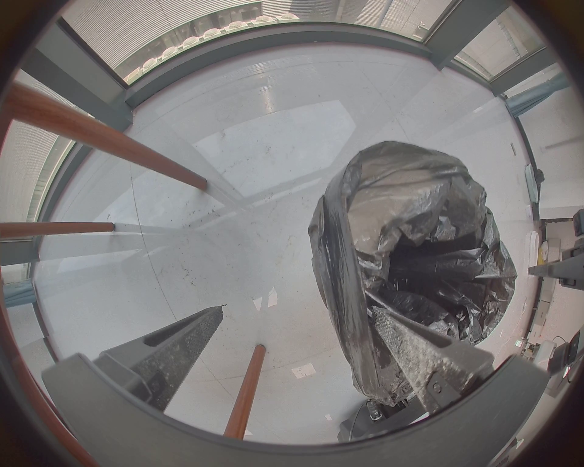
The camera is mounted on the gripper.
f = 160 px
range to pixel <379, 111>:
0.38 m
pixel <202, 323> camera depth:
0.07 m
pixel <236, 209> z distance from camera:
0.35 m
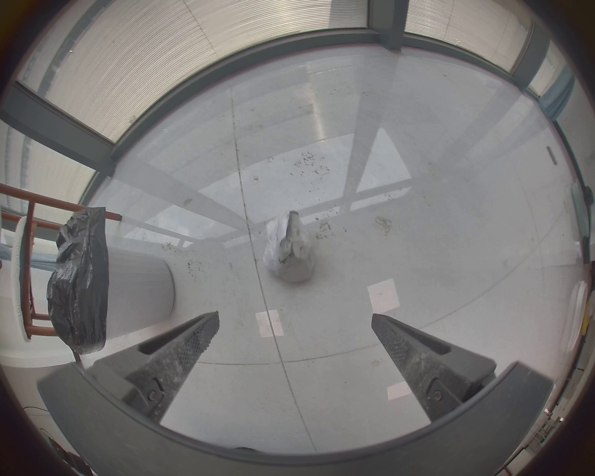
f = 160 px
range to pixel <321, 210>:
0.30 m
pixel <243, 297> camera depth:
0.31 m
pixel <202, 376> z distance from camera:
0.29 m
